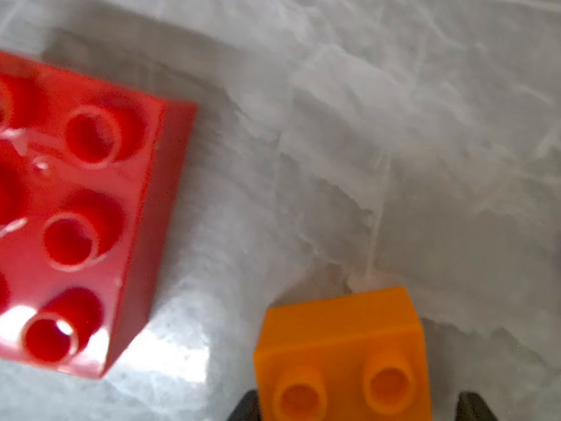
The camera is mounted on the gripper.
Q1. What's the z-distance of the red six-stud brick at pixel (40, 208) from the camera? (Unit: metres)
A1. Somewhere near 0.080 m.

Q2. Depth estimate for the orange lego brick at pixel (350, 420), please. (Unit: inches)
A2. Maybe 3.2 in.

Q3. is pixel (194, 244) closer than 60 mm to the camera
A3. no

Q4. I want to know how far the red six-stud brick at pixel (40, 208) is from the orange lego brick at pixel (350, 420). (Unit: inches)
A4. Just about 2.5 in.

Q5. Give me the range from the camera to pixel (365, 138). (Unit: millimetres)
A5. Estimated at 91 mm.

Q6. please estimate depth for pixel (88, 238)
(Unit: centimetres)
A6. That's 8.0 cm.

